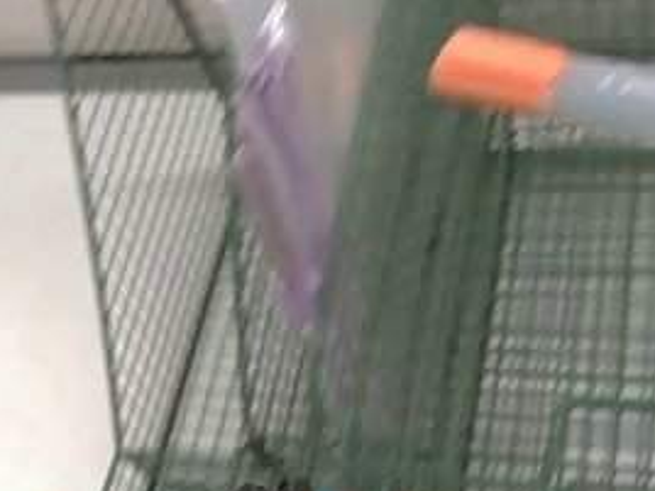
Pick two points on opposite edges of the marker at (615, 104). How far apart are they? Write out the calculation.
Physical size: about 2.5 cm
Edge pixels: (607, 143), (625, 61)
Size in pixels = sqrt((625 - 607)^2 + (143 - 61)^2) = 84 px
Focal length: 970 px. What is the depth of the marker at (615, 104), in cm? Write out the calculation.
Depth = focal length * physical size / size in pixels = 970 * 2.5 / 84 = 28.9 cm
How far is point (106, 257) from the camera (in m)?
0.648
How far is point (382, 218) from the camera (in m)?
0.331
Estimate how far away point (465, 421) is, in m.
0.499
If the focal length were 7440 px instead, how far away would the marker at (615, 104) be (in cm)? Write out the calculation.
Depth = focal length * physical size / size in pixels = 7440 * 2.5 / 84 = 221.4 cm
